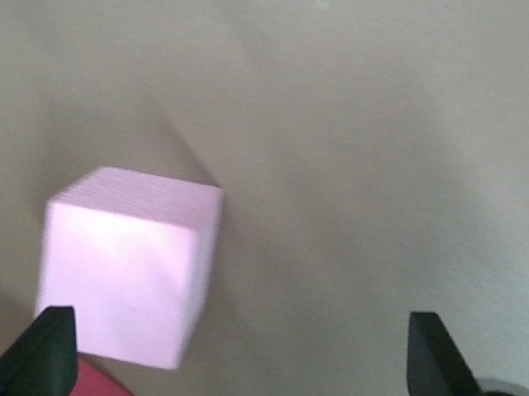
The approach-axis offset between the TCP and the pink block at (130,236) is 2.3 inches.
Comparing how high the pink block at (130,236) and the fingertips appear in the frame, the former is higher.
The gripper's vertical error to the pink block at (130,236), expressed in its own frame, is 0.6 inches up.
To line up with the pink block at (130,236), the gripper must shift left.
